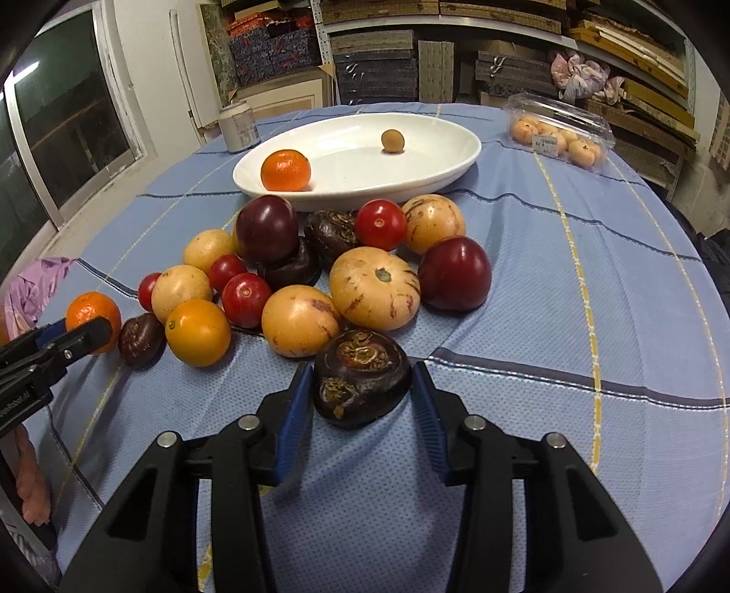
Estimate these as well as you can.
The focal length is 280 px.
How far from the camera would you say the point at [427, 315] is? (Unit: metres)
0.152m
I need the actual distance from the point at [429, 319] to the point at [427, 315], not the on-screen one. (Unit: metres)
0.003m
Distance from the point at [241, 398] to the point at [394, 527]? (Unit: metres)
0.099m
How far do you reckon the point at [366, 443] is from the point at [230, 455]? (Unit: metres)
0.067m
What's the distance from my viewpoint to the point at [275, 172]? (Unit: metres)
0.214m
